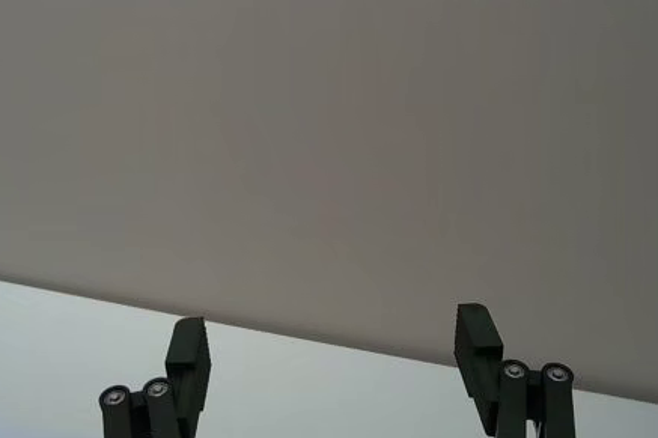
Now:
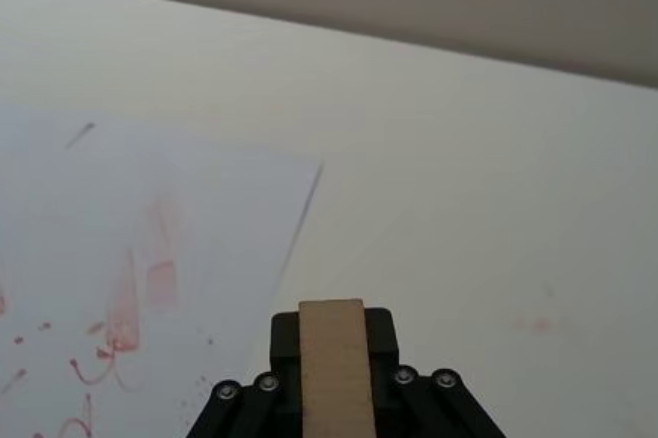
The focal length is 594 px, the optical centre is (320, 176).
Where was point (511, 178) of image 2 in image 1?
out of view
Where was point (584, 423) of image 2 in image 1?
out of view
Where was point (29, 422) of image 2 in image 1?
out of view
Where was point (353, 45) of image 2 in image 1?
[331, 357]
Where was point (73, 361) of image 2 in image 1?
out of view
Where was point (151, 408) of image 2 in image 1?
out of view
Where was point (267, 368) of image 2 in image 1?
out of view
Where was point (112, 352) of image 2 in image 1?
out of view
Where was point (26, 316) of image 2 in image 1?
out of view
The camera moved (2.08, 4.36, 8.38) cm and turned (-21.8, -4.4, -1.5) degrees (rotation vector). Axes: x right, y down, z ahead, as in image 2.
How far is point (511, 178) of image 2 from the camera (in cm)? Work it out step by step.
Match in image 1: out of view, so can't triangulate
Depth: about 29.6 cm
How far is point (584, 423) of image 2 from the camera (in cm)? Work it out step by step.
Match in image 1: out of view, so can't triangulate
Depth: about 21.6 cm
